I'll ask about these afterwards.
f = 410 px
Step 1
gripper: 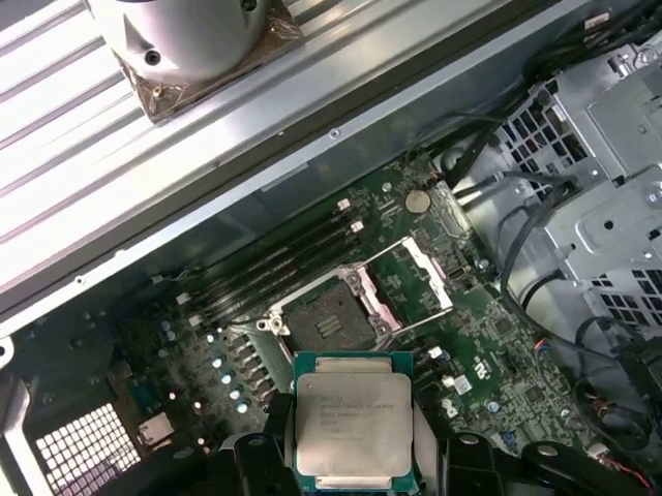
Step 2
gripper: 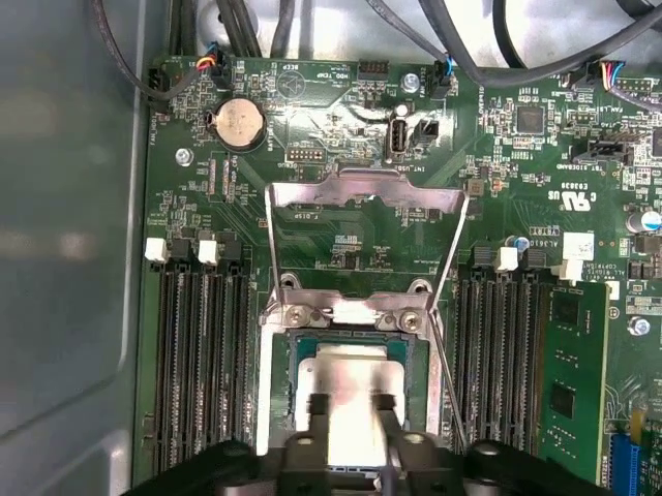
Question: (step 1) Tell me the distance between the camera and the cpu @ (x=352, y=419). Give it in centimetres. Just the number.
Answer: 15.1

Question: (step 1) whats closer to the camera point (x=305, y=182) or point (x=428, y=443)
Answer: point (x=428, y=443)

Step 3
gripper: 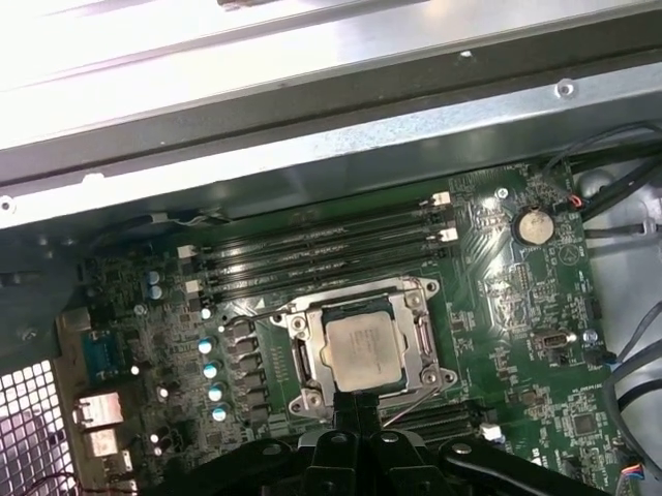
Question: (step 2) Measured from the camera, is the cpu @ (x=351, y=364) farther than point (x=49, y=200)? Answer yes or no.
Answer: yes

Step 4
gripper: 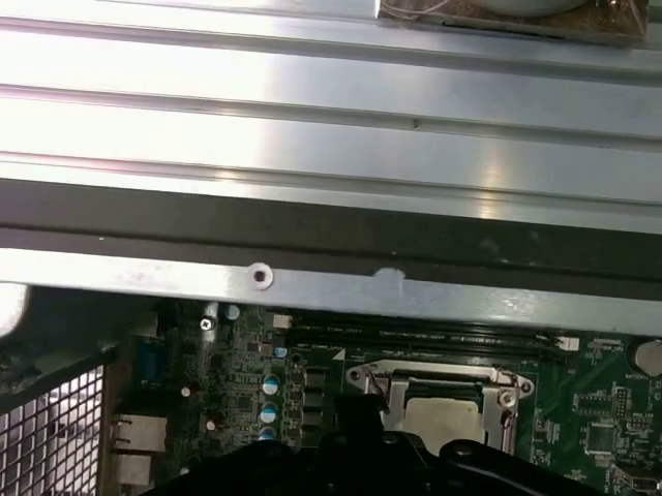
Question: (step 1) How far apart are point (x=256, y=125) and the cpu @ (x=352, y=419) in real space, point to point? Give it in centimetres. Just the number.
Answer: 29.2

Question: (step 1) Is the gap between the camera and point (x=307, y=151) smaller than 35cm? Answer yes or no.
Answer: yes

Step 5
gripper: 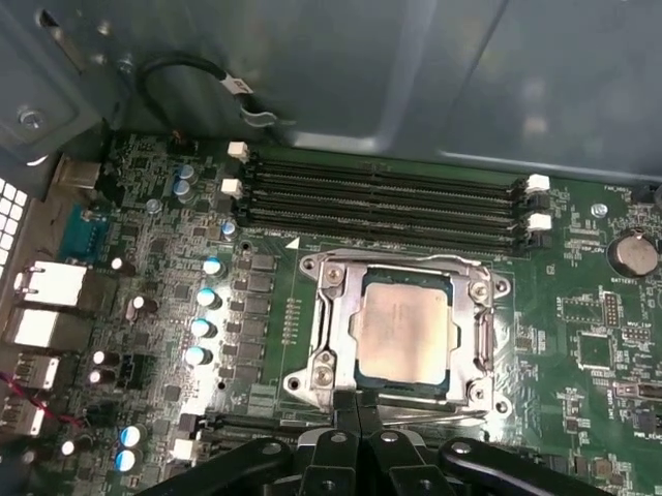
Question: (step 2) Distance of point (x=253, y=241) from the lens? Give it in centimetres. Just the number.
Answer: 17.3

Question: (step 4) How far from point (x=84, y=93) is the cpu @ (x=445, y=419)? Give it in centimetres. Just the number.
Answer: 27.6

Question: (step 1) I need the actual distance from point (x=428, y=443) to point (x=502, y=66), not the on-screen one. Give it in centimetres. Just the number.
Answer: 23.7

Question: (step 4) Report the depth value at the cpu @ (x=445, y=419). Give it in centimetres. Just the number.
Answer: 21.5

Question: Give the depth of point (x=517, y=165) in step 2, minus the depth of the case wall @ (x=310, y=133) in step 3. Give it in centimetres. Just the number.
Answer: 7.5

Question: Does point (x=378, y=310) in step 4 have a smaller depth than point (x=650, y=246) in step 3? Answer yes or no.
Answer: yes

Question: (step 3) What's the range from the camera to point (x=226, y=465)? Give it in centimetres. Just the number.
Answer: 10.0

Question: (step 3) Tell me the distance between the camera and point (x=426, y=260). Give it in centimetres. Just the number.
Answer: 24.3

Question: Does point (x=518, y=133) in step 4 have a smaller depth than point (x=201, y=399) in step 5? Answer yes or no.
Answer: no

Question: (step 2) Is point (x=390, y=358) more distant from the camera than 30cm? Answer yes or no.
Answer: no

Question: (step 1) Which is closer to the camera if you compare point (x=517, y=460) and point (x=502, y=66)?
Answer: point (x=517, y=460)

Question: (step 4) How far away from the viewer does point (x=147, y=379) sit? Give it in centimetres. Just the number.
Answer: 21.3

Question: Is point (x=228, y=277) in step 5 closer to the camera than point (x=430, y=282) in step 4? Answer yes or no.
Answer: no

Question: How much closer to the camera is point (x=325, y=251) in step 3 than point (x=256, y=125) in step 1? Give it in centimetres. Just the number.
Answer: 12.6

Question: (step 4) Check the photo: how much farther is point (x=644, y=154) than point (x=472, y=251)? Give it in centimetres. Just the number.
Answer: 17.8

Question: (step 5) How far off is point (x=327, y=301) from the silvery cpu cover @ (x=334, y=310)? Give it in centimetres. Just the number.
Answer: 0.5

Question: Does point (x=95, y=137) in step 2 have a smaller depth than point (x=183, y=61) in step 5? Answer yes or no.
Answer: yes

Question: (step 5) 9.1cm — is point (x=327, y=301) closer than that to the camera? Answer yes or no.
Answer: no

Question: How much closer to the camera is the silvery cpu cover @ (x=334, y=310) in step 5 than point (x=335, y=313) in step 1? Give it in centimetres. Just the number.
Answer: 14.2

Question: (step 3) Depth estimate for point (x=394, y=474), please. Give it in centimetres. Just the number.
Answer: 9.4

